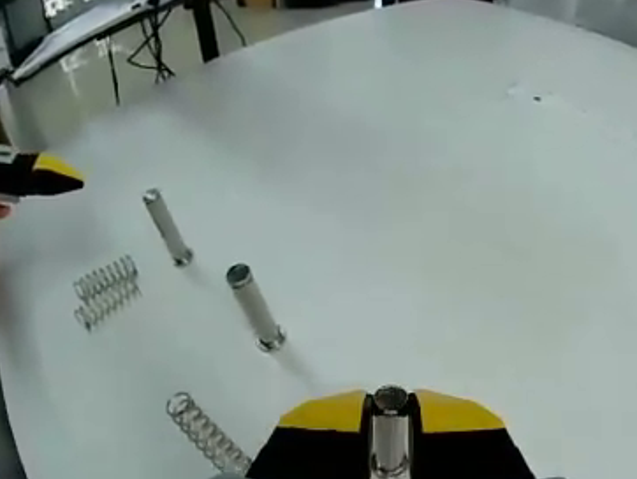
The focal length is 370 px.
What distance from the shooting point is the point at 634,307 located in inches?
6.63

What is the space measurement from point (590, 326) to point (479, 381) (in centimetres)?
7.8

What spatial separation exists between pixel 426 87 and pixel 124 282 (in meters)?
0.377

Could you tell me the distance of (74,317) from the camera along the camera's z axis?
0.227 m

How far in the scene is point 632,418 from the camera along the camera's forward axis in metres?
0.125

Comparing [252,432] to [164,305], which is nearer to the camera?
[252,432]

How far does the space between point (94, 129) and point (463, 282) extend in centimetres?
52.9

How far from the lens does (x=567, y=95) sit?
0.376 meters

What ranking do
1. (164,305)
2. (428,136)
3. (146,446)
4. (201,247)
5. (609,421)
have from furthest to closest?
1. (428,136)
2. (201,247)
3. (164,305)
4. (146,446)
5. (609,421)

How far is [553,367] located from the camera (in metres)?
0.158

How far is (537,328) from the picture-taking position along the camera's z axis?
6.95 inches

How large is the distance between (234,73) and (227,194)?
1.026ft

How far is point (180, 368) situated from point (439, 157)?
25.3cm

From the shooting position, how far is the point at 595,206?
0.234 meters

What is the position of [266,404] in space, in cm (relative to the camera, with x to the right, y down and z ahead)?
(-2.8, 8.1, 17.3)

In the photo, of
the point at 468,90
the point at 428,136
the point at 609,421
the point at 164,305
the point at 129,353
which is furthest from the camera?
the point at 468,90

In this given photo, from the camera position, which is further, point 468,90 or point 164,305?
point 468,90

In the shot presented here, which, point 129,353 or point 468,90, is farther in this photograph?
point 468,90

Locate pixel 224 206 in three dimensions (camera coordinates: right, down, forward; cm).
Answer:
(-7.5, -2.5, 28.8)

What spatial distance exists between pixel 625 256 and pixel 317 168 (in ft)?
0.825

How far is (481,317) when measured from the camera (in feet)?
0.617

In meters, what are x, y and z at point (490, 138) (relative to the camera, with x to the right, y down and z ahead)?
(0.158, -0.096, 0.314)

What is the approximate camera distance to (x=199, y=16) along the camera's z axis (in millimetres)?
592
